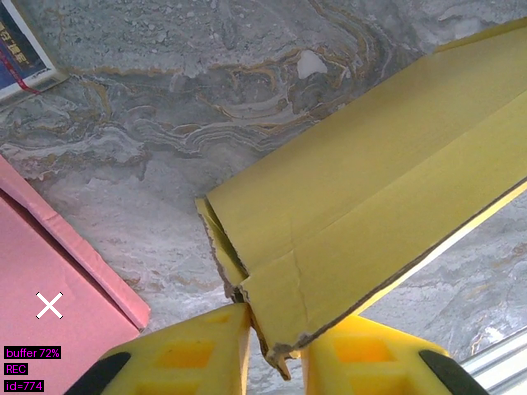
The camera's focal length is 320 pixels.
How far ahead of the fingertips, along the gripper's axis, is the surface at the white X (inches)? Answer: approx. 2.4 inches
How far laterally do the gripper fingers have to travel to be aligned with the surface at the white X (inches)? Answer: 4.7 inches left
